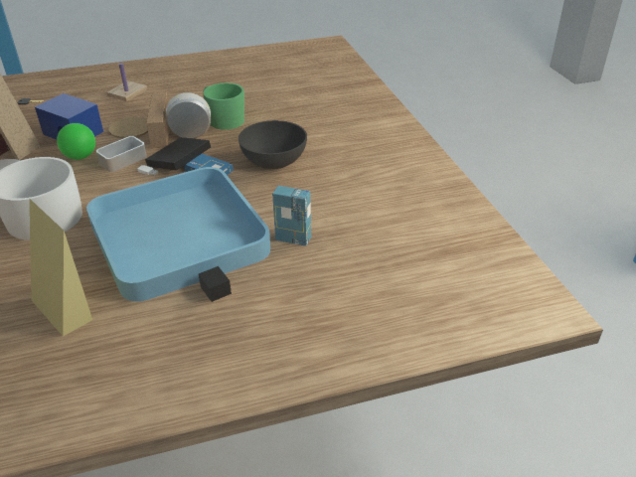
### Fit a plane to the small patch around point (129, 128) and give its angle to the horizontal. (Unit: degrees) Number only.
0

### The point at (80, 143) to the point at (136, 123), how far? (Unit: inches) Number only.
7

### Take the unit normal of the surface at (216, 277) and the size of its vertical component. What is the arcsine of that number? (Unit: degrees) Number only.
90

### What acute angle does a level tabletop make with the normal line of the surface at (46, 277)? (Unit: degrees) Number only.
16

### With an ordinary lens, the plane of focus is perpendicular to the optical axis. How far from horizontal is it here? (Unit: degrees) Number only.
52

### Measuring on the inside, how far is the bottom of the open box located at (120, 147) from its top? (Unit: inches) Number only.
1

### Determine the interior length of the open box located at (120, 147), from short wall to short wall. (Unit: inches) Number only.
3

